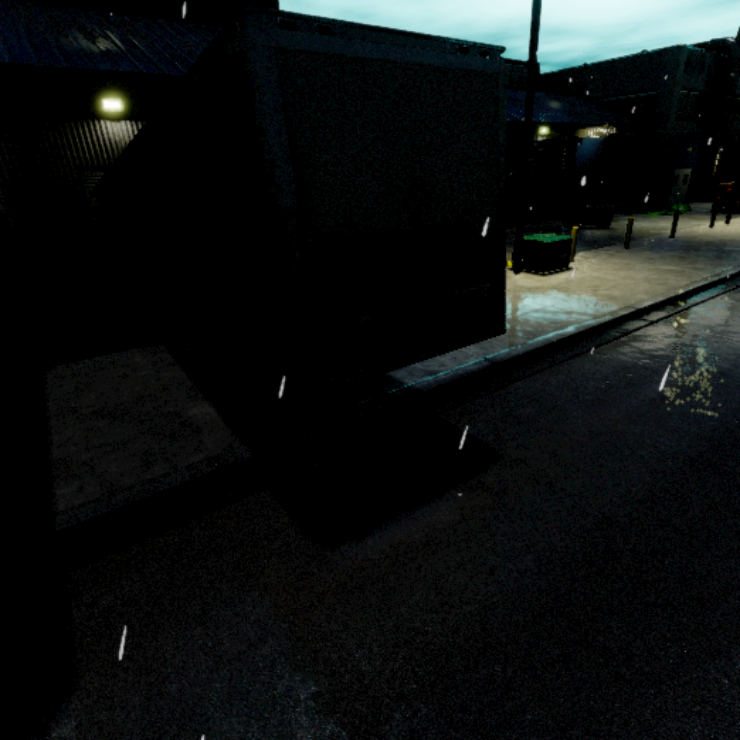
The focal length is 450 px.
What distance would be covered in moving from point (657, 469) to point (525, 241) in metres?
10.6

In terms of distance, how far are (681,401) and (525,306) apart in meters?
4.88

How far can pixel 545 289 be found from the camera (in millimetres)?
12723

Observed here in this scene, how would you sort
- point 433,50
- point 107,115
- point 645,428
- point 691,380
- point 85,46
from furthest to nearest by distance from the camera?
point 107,115 > point 85,46 > point 691,380 > point 645,428 > point 433,50

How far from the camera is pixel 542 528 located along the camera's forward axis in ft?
15.8

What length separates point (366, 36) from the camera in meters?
3.62

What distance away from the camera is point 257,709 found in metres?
3.39

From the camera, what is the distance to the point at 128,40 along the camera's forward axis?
1237 centimetres

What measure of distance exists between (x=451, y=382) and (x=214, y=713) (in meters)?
5.48

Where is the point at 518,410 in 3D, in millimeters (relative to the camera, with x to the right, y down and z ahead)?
(2401, 643, 7127)

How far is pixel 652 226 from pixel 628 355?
67.0 ft

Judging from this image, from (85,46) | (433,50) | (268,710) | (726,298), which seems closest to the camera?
(268,710)

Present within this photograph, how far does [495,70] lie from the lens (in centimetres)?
433

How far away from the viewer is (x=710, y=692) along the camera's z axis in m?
3.20

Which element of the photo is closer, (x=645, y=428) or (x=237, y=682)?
(x=237, y=682)

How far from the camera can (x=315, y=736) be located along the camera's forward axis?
319 cm

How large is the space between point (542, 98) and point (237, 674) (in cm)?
3772

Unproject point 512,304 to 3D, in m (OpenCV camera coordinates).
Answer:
(3.76, -1.72, 11.60)

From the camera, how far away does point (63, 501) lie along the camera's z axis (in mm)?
5383

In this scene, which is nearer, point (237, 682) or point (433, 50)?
point (237, 682)

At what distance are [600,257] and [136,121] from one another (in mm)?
16961

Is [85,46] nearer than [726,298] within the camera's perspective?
Yes

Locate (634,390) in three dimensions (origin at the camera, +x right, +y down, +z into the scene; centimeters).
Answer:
(454, 35, 749)
